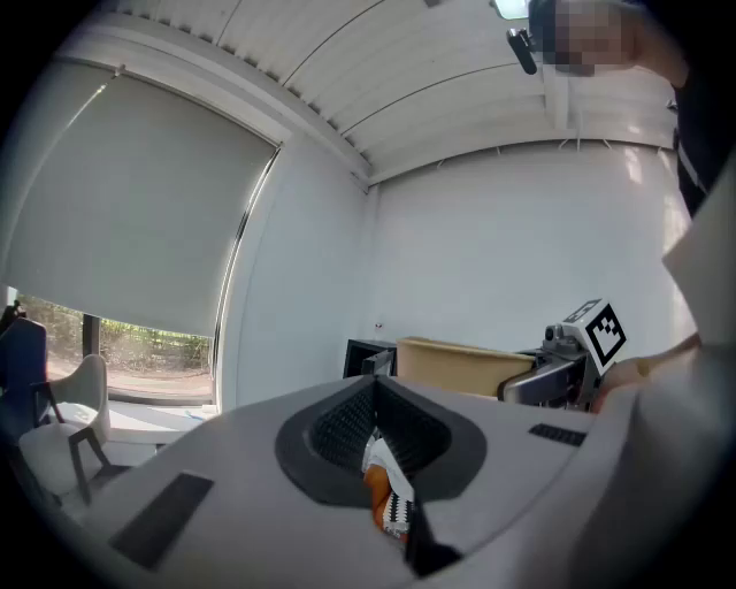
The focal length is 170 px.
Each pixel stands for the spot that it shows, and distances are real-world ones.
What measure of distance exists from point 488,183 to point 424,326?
1303 mm

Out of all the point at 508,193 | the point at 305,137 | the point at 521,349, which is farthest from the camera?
the point at 305,137

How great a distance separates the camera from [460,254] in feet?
3.946

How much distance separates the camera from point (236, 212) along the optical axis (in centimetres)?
100.9

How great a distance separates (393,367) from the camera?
958 millimetres

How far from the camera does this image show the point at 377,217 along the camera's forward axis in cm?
180.2

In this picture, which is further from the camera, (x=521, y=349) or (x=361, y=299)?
(x=361, y=299)

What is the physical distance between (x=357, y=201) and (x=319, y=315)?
1.283 metres

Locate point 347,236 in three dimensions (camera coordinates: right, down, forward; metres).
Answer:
(-0.222, -0.559, 1.670)

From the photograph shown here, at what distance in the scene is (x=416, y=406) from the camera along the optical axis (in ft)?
0.215

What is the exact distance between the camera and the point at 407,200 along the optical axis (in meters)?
1.607

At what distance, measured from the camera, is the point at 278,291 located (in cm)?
113.2

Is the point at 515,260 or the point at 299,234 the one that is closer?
the point at 515,260

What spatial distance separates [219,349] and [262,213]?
0.954 m

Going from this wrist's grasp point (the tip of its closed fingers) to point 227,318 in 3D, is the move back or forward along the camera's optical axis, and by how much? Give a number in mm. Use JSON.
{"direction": "forward", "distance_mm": 741}

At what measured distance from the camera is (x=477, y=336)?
1021mm

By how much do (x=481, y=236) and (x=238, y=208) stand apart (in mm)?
1803

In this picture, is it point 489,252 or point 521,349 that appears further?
point 489,252

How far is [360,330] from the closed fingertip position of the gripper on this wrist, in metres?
1.537

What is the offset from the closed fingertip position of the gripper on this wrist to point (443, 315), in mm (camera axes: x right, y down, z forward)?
(520, 116, 1083)

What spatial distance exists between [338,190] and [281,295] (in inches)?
45.66

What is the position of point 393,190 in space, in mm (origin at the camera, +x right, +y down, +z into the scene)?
(262, -1133, 1751)

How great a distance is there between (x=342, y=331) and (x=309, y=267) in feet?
2.190

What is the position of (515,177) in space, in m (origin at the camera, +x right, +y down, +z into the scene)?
(1.175, -0.928, 0.998)

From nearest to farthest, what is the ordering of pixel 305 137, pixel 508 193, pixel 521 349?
1. pixel 521 349
2. pixel 508 193
3. pixel 305 137

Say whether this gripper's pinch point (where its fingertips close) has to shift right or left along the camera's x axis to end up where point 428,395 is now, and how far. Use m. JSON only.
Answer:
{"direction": "right", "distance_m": 0.021}

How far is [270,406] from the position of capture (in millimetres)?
62
